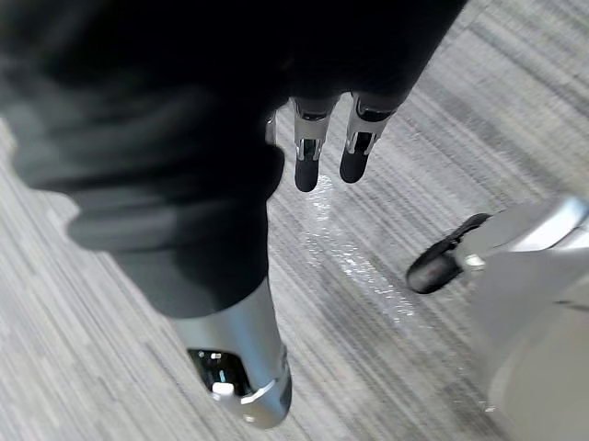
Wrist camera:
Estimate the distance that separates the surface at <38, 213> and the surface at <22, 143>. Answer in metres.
1.075
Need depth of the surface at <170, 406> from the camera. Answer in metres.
0.675
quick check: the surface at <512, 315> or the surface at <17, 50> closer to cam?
surface at <17, 50>
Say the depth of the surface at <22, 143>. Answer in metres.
0.046
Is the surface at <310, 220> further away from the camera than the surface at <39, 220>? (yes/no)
No
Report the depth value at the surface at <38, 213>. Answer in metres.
0.842
